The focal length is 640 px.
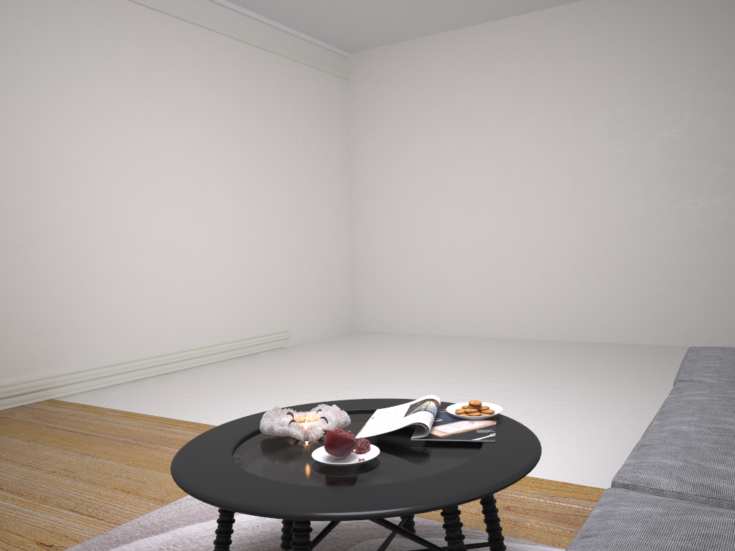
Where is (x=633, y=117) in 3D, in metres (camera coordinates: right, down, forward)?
(2.18, -1.44, 5.77)

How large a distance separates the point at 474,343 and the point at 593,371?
5.61 feet

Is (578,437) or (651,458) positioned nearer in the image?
(651,458)

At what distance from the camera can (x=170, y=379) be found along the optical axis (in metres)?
4.94

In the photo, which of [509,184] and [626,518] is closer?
[626,518]

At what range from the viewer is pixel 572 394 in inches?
157

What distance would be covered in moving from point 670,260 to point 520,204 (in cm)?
151

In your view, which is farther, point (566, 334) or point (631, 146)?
point (566, 334)

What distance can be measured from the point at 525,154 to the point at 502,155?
249mm

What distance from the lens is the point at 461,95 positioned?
6633 mm

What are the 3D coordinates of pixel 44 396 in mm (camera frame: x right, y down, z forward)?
(-2342, 808, 4271)

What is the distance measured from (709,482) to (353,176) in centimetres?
635

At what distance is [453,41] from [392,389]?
4.03m

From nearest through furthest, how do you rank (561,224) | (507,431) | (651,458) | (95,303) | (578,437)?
(651,458)
(507,431)
(578,437)
(95,303)
(561,224)

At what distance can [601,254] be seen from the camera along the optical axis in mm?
5983

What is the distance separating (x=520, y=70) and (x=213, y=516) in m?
5.31

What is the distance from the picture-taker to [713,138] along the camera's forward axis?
5.45 meters

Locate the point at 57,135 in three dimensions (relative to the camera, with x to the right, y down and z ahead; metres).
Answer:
(-2.31, -0.97, 4.38)

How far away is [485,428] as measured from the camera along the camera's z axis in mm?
1735

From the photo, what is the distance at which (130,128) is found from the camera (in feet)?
16.0

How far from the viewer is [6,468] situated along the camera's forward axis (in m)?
2.91

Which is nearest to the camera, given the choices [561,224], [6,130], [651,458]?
[651,458]

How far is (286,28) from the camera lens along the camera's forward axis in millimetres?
6353
